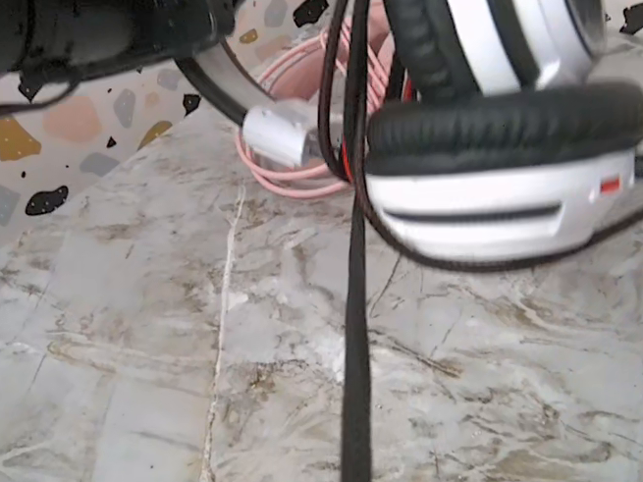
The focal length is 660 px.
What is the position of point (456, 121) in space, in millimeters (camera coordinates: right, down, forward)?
(44, -35, 212)

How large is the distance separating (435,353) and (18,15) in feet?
1.025

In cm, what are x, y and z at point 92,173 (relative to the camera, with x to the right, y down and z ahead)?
(-25.7, -7.0, 76.4)

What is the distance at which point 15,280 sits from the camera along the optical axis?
60.9 cm

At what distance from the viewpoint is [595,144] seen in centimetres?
20.8

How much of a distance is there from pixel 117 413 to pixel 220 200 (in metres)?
0.212

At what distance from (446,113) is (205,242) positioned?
0.390m

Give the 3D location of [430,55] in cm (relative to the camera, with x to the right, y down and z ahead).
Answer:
(3.6, -5.5, 21.6)

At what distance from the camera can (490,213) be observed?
0.715 ft

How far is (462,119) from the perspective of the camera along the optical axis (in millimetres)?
211

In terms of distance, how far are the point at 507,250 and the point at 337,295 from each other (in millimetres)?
273

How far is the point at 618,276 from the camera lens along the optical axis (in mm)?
442

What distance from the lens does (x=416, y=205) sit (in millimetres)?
229

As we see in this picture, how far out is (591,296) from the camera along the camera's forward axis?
436 millimetres

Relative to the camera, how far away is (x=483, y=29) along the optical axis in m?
0.211

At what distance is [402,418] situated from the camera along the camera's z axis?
41.0 centimetres
